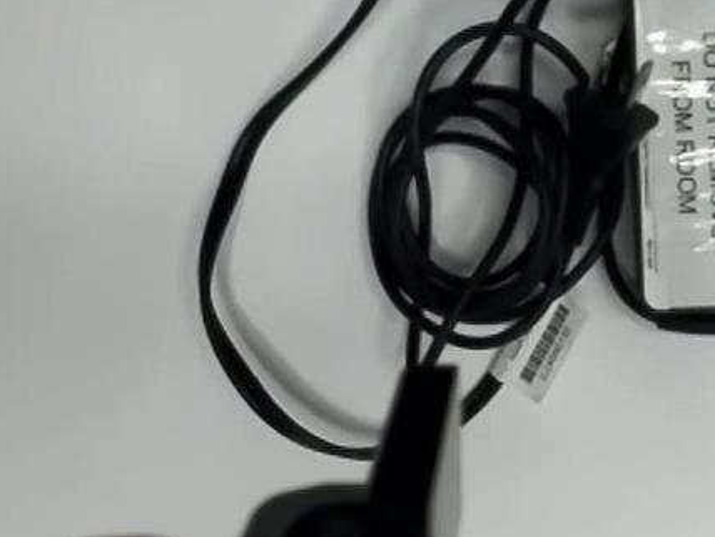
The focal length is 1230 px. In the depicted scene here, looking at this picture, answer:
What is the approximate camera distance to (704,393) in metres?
0.375

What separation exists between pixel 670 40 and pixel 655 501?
0.145 metres

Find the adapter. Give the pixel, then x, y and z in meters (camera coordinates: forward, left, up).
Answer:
(710,149), at (0.339, -0.101, 0.034)

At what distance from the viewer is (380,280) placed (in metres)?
0.392

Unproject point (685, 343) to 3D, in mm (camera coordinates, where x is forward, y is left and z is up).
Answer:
(375, -103, -24)

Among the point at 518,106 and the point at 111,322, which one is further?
the point at 111,322

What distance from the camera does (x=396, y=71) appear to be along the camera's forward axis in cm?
38.6

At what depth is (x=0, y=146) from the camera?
414mm

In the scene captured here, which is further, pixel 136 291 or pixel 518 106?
pixel 136 291

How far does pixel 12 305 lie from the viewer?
1.369 feet

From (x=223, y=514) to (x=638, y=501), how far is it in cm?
13.5

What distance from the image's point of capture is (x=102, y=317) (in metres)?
0.412

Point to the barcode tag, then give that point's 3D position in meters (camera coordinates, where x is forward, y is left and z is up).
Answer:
(547, 352), at (0.379, -0.059, -0.026)

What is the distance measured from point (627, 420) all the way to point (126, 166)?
179mm

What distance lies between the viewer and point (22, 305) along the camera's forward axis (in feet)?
1.367

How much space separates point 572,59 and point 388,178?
2.62 inches

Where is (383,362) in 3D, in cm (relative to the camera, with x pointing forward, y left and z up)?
(39.4, -0.9, -3.0)

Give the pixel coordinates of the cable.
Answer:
(553, 194)

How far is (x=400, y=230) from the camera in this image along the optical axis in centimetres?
37.6
